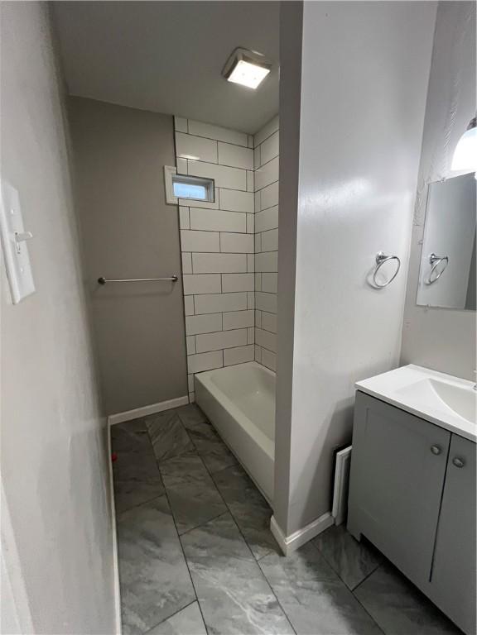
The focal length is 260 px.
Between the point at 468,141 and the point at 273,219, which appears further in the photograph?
the point at 273,219

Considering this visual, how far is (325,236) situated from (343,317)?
0.36 metres

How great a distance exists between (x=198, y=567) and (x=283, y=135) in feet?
6.00

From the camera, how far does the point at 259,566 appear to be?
1157 millimetres

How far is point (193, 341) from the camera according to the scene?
7.84 feet

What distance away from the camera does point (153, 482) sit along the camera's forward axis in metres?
1.62

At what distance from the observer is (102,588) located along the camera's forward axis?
734mm

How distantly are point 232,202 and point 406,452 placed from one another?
215 cm

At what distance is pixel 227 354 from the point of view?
101 inches

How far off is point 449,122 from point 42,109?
60.5 inches

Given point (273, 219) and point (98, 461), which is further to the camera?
point (273, 219)

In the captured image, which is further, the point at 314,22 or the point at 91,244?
the point at 91,244

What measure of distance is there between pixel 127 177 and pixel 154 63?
710 millimetres

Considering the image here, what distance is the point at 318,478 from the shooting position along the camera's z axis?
123 centimetres

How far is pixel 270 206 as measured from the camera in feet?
7.17

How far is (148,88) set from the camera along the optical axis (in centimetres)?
169

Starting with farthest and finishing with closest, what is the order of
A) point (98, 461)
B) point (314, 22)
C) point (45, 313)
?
point (98, 461), point (314, 22), point (45, 313)

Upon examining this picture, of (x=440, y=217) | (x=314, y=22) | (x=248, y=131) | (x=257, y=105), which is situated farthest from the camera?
(x=248, y=131)

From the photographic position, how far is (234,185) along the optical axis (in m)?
2.30

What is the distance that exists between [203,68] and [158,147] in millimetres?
654

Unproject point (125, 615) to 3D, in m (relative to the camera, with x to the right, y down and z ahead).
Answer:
(-0.44, 1.16, 1.00)

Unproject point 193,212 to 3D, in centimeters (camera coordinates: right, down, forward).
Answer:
(-38, -89, 219)

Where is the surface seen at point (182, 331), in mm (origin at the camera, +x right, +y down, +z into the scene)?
(-503, 123, 2332)
